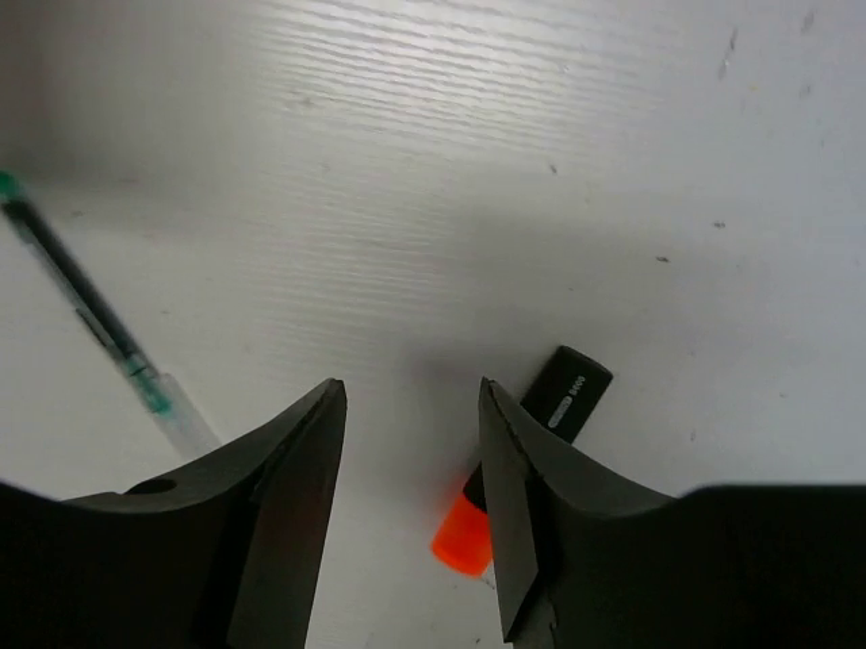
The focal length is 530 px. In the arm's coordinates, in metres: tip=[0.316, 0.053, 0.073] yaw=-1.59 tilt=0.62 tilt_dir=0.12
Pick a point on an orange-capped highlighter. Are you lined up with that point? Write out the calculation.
Orange-capped highlighter: pixel (570, 386)
Going straight down, the gripper lands at: (433, 334)
Offset right in the image ~ 0.052 m
Offset up in the image ~ -0.015 m
Image right, in the arm's axes = (cos(yaw), sin(yaw)) = (cos(-1.59), sin(-1.59)) = (-0.019, -1.000)
Image up, in the arm's axes = (-sin(yaw), cos(yaw)) = (1.000, -0.019)
Move = offset right * image right + offset up * image up = 0.052 * (-0.019, -1.000) + (-0.015) * (1.000, -0.019) = (-0.016, -0.052) m
Target = tip + move = (0.316, 0.053) + (-0.016, -0.052) = (0.300, 0.001) m
Distance to move = sqrt((-0.016)**2 + (-0.052)**2) = 0.054 m
Lined up (within 0.02 m)? 0.054 >= 0.02, so no
